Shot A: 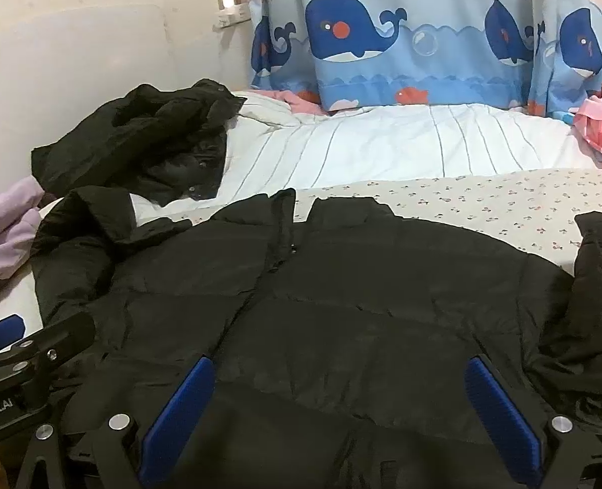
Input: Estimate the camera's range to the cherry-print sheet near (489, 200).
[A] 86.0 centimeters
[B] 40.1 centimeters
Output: B
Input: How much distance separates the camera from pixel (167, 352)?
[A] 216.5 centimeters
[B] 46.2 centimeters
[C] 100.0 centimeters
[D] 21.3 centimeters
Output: D
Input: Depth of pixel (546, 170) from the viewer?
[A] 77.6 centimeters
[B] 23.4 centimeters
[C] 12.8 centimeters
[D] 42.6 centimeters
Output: D
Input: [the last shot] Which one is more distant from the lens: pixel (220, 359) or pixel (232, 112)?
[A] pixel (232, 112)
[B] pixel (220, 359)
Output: A
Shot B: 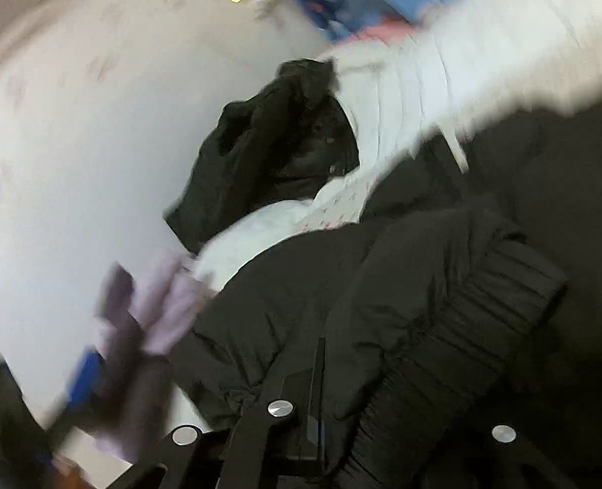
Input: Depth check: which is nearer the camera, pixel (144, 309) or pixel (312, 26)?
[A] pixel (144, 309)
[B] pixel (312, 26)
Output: A
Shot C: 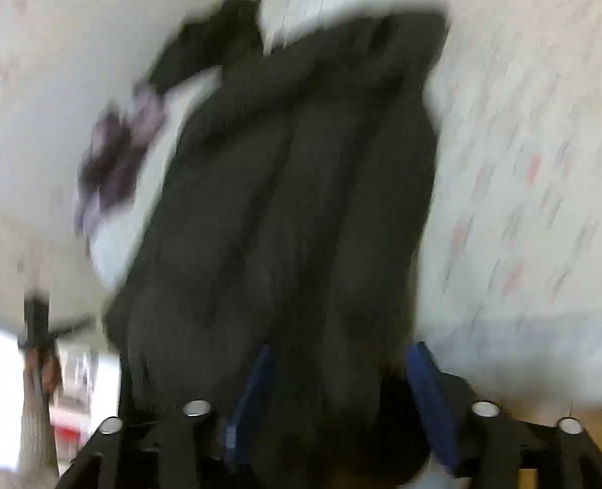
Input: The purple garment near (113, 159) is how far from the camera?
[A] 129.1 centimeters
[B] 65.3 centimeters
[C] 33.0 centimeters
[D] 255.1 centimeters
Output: B
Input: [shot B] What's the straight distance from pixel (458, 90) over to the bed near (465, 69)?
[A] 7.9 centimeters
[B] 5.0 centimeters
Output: B
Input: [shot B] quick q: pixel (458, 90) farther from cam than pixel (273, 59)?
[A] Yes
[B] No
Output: B
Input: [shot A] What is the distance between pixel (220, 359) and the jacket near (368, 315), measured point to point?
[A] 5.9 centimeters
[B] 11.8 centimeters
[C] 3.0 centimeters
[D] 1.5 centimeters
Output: B
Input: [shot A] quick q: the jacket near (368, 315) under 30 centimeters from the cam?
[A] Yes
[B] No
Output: A
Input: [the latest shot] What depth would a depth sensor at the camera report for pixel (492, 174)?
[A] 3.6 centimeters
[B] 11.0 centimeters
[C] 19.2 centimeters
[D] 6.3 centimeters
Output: C
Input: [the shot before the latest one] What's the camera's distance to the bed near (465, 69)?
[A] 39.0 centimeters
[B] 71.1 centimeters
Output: A
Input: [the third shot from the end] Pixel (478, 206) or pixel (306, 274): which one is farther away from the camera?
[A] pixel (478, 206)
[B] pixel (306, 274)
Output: A
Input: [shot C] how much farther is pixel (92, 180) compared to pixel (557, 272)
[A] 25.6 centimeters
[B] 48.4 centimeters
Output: B
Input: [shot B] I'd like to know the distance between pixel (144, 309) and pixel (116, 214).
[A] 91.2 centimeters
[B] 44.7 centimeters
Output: B
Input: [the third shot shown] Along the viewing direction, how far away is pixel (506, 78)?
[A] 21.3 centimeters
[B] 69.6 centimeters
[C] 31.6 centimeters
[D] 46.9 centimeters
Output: A
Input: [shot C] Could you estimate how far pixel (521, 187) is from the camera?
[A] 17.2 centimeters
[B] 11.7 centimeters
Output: A
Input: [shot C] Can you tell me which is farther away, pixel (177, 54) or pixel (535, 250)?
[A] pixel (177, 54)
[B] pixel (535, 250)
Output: A
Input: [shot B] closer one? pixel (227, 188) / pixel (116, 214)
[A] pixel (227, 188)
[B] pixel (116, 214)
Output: A
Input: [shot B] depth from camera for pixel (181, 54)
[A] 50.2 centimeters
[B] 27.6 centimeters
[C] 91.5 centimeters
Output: C
